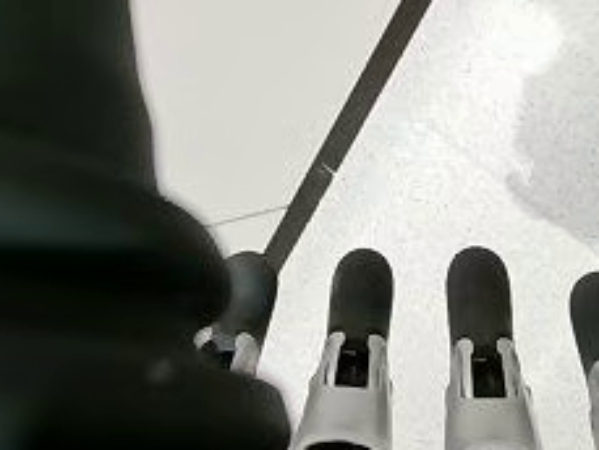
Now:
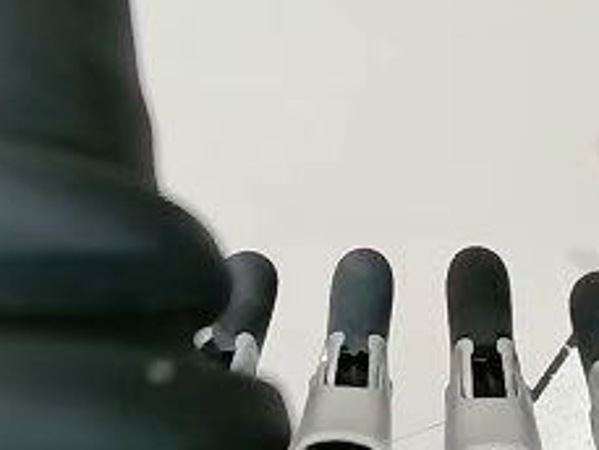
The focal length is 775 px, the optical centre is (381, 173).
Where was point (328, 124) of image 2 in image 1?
out of view
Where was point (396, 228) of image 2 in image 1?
hidden
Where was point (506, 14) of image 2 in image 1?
out of view
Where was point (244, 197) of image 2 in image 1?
out of view
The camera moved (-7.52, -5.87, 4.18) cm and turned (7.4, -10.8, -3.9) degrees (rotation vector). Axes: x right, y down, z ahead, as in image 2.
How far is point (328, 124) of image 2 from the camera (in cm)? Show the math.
Same point in image 1: out of view, so can't triangulate
Depth ≈ 31.1 cm
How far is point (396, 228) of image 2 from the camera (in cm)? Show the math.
Same point in image 1: hidden, so can't triangulate
Depth ≈ 39.7 cm
